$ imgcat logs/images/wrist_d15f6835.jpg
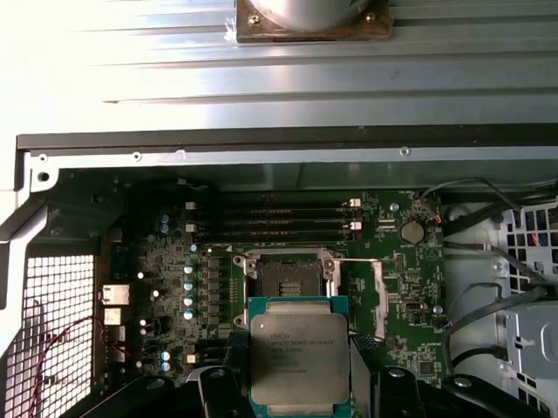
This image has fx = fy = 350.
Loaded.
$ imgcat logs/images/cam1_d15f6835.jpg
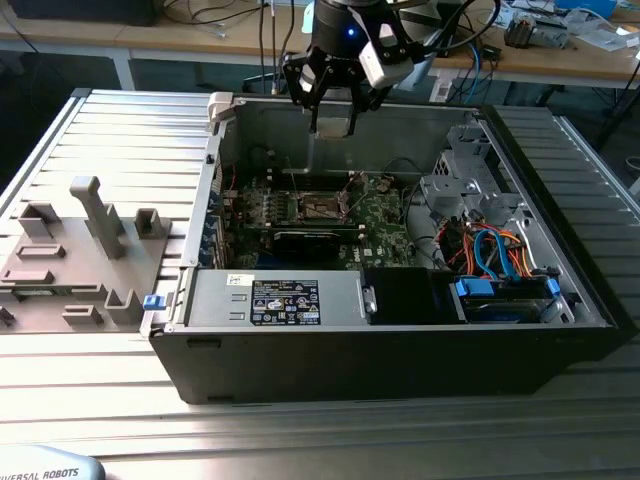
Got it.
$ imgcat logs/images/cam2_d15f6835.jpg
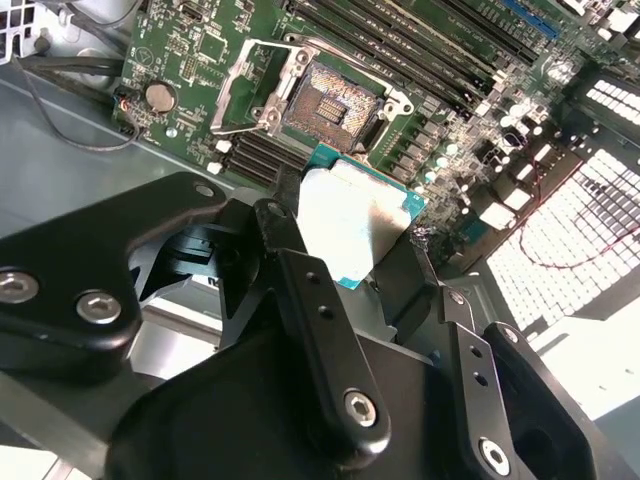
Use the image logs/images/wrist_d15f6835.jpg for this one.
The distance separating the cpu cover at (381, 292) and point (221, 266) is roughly 149 mm.
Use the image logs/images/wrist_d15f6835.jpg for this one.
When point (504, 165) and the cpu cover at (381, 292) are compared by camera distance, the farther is the cpu cover at (381, 292).
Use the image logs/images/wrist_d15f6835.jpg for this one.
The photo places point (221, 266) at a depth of 320 mm.
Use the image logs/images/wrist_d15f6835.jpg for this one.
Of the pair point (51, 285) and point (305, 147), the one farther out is point (51, 285).
